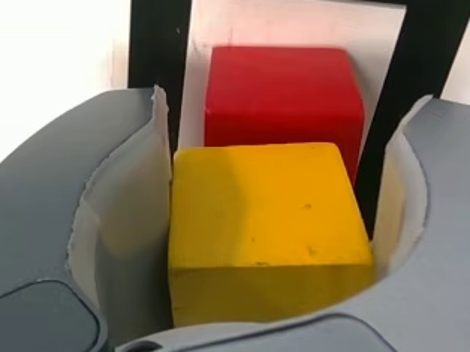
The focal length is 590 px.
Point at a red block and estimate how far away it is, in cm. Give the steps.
Position in the image: (273, 95)
Edge pixels: (207, 91), (363, 118)
Apparent span = √((363 - 207)² + (118 - 91)²) = 158 px
True span ≈ 4.0 cm
Depth = focal length · true span / apparent span = 590 · 4.0 / 158 = 14.9 cm
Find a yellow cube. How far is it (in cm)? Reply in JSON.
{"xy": [268, 244], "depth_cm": 11.3}
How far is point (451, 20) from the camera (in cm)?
16.6
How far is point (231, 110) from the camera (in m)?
0.148
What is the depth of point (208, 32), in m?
0.177
